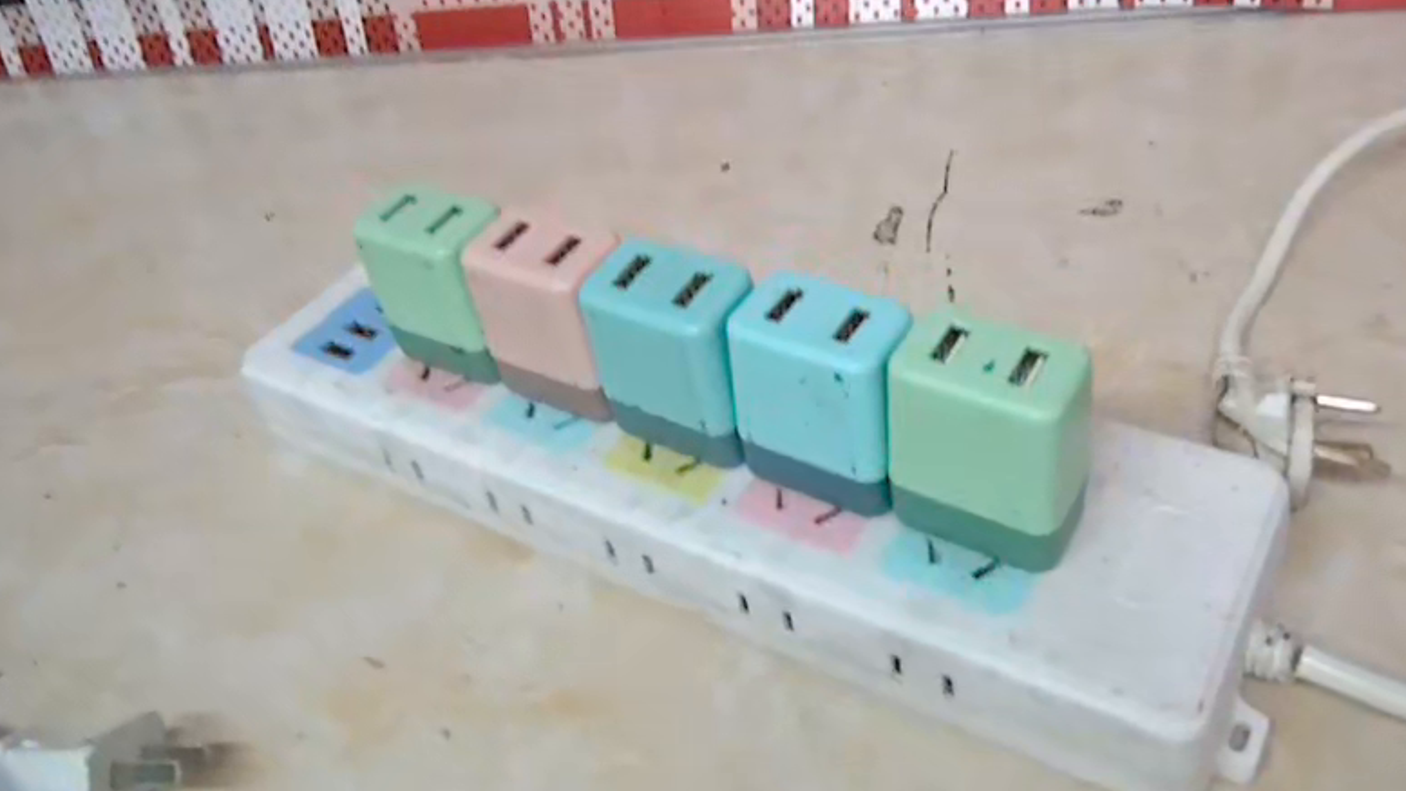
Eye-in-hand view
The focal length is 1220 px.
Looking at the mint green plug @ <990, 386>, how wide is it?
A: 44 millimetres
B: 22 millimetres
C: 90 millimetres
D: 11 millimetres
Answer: A: 44 millimetres
